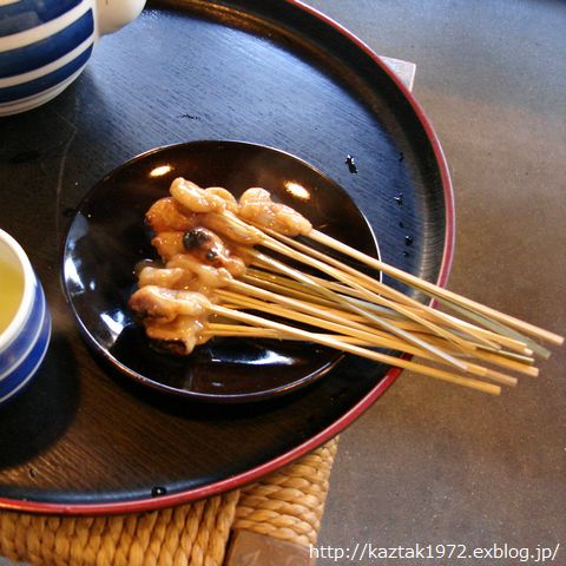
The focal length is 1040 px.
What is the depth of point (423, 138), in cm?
53.8
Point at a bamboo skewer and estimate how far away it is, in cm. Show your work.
Pixel: (329, 300)
Edges: (159, 250), (545, 356)
Apparent size = sqrt((545 - 159)^2 + (356 - 250)^2) = 400 px
True size ≈ 17.1 cm
Distance = focal length * true size / apparent size = 1040 * 17.1 / 400 = 44.5 cm
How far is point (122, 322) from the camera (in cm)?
45.9
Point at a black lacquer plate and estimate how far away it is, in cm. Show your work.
Pixel: (129, 247)
Edges: (81, 324), (346, 192)
Apparent size = sqrt((346 - 81)^2 + (324 - 192)^2) = 296 px
True size ≈ 13.4 cm
Distance = focal length * true size / apparent size = 1040 * 13.4 / 296 = 47.1 cm
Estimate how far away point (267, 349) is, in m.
0.46
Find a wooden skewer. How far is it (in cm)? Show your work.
Pixel: (355, 334)
Edges: (216, 291), (515, 381)
Apparent size = sqrt((515 - 216)^2 + (381 - 291)^2) = 312 px
True size ≈ 13.1 cm
Distance = focal length * true size / apparent size = 1040 * 13.1 / 312 = 43.7 cm
